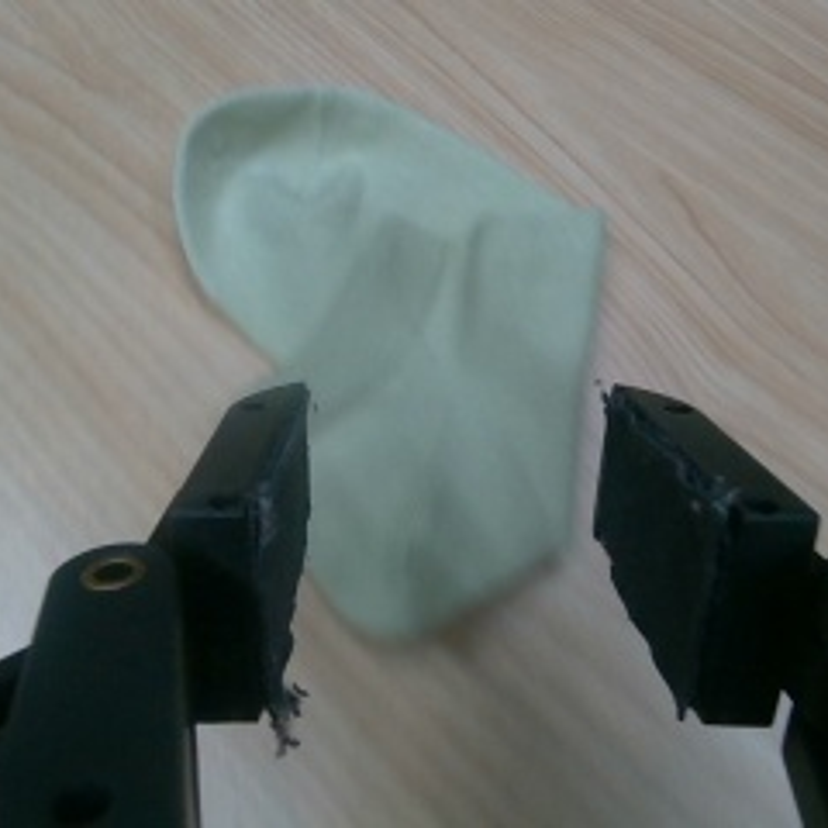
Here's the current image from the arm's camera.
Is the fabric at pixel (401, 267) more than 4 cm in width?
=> yep
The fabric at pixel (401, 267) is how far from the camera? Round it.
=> around 18 cm
